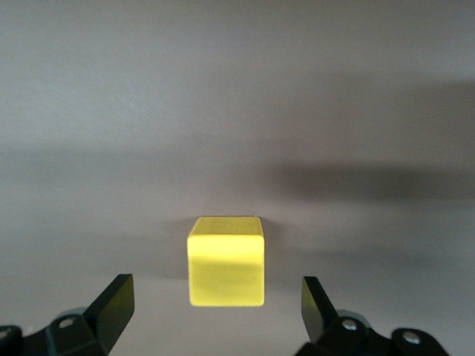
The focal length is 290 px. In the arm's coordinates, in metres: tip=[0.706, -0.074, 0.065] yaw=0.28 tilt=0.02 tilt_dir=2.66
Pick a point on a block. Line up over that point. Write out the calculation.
Block: pixel (226, 261)
Where the gripper would land: (222, 270)
Error right in the image ≈ 0.003 m
Error up in the image ≈ 0.006 m
Image right, in the arm's axes = (cos(yaw), sin(yaw)) = (cos(0.28), sin(0.28)) = (0.961, 0.276)
Image up, in the arm's axes = (-sin(yaw), cos(yaw)) = (-0.276, 0.961)
Move = error right × image right + error up × image up = 0.003 × (0.961, 0.276) + 0.006 × (-0.276, 0.961) = (0.001, 0.007) m
Target = tip + move = (0.706, -0.074) + (0.001, 0.007) = (0.707, -0.067) m
Distance to move = √(0.001² + 0.007²) = 0.007 m
Already lined up (within 0.02 m)? 0.007 < 0.02, so yes
